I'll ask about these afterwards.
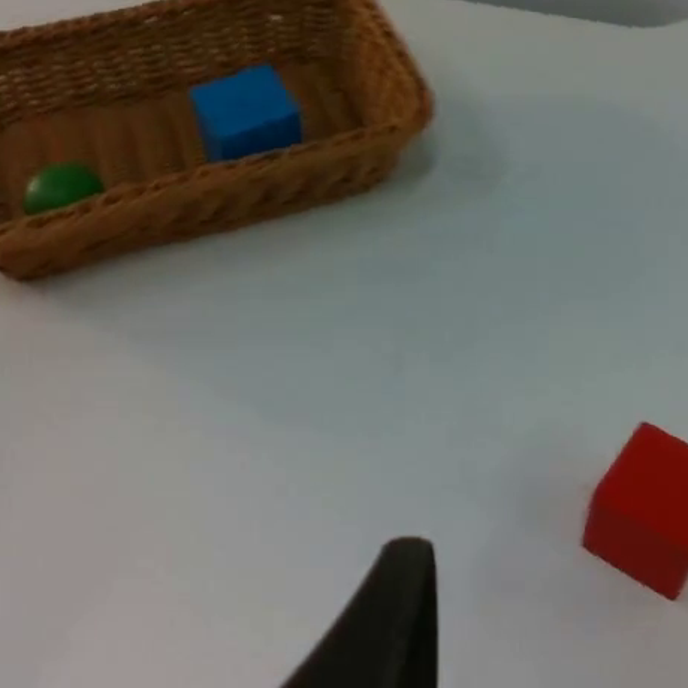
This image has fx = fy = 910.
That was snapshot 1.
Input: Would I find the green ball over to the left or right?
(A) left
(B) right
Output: (A) left
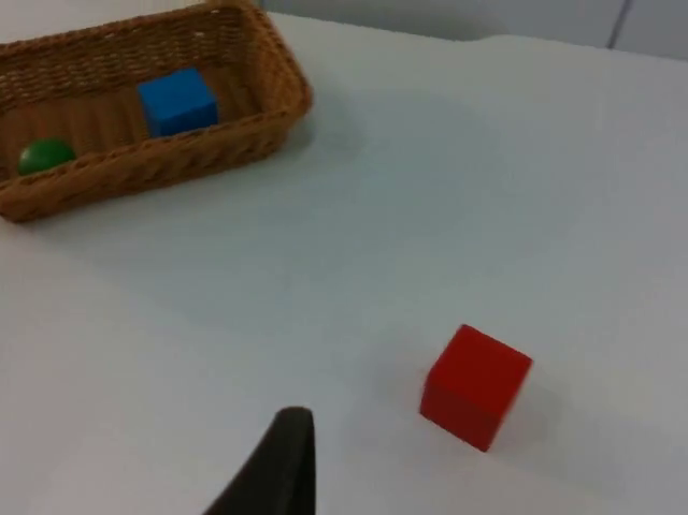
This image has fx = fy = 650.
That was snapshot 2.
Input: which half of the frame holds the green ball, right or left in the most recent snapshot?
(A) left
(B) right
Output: (A) left
